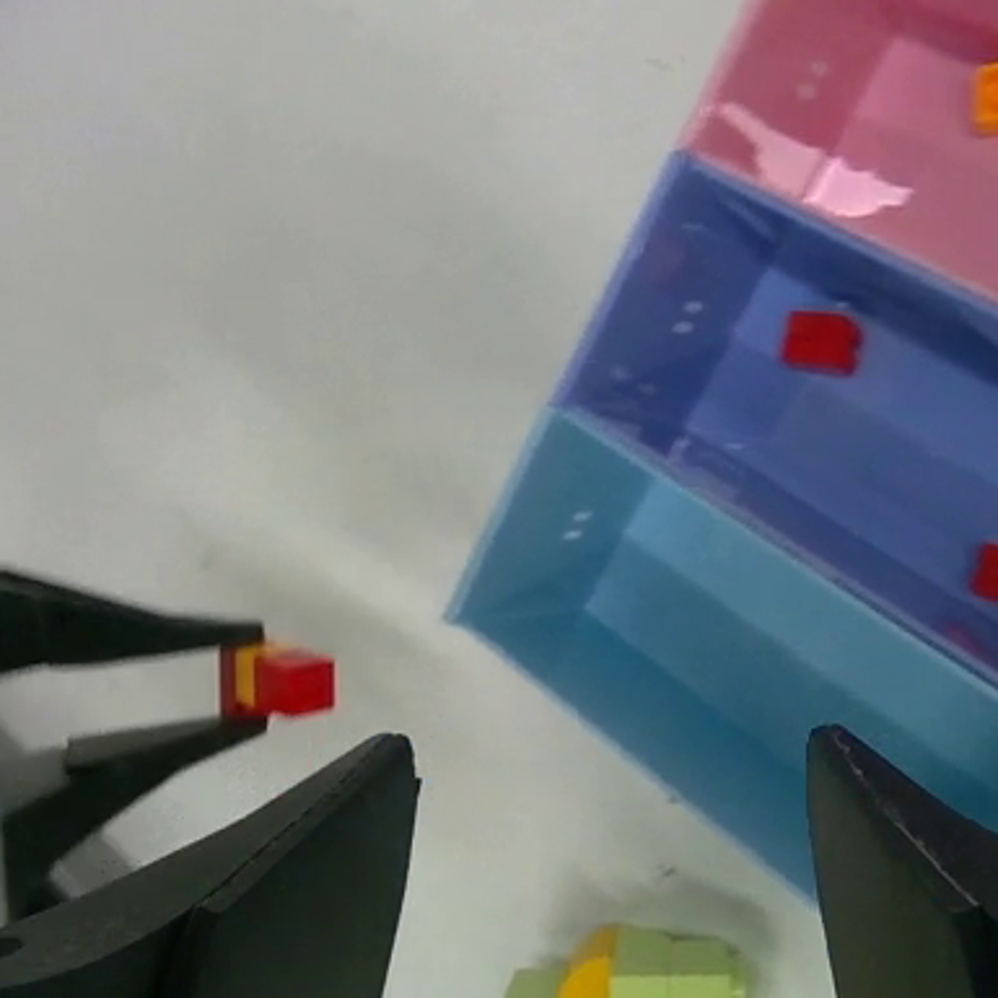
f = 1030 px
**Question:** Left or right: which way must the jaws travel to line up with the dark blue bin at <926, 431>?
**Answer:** right

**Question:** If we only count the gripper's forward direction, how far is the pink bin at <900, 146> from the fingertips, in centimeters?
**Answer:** 23

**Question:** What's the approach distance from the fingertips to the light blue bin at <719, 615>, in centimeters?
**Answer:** 14

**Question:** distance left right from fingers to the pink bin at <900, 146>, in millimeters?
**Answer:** right: 84

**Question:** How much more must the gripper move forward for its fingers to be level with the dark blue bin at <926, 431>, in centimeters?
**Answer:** 16

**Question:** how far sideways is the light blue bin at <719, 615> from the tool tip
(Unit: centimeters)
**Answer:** right: 3

